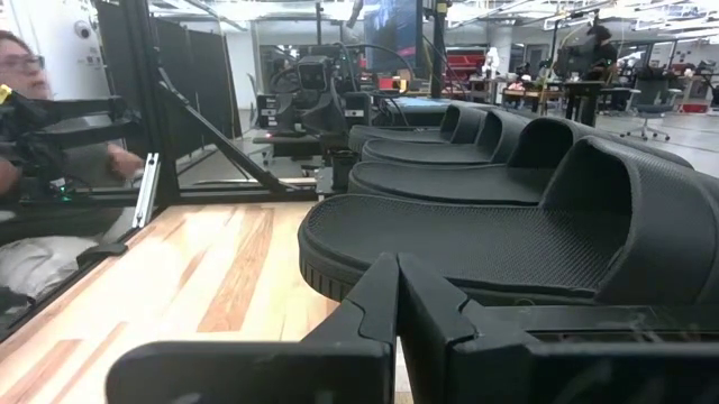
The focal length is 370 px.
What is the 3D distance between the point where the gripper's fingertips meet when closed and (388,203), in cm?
9.2

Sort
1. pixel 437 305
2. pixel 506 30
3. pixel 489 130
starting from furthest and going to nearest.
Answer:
pixel 506 30, pixel 489 130, pixel 437 305

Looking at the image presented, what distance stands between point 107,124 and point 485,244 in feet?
2.607

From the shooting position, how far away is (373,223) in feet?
0.590

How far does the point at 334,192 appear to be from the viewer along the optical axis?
74.1cm

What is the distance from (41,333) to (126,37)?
1.720ft

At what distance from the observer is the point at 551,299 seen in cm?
13.8

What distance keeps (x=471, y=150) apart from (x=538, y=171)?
0.266 feet

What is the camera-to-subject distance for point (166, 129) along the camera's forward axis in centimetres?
70.8

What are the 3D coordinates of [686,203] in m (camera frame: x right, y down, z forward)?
(0.126, -0.001, 0.139)

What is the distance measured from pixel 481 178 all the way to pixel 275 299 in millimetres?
275

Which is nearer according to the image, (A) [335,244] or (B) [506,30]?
(A) [335,244]

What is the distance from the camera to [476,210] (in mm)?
202

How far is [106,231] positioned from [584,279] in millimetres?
715

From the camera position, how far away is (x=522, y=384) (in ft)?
0.126

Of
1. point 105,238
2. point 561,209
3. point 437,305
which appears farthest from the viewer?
point 105,238

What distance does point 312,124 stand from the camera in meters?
0.553

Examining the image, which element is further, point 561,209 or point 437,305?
point 561,209

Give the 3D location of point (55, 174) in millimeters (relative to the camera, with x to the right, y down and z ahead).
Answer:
(-622, -63, 738)

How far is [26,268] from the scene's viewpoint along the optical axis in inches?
19.52

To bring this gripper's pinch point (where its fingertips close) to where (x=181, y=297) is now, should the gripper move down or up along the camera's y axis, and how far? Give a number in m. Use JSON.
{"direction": "down", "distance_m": 0.090}

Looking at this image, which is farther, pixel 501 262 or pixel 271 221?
pixel 271 221

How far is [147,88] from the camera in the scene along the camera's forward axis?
2.216ft

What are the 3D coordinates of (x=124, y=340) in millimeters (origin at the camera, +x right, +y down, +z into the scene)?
(-233, 134, 357)

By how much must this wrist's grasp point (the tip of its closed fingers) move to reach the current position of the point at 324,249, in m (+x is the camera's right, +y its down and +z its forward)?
(-0.026, 0.001, 0.048)

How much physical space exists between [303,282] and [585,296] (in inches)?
13.97

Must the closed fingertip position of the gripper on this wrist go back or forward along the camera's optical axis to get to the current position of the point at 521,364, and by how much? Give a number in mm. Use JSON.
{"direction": "back", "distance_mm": 71}
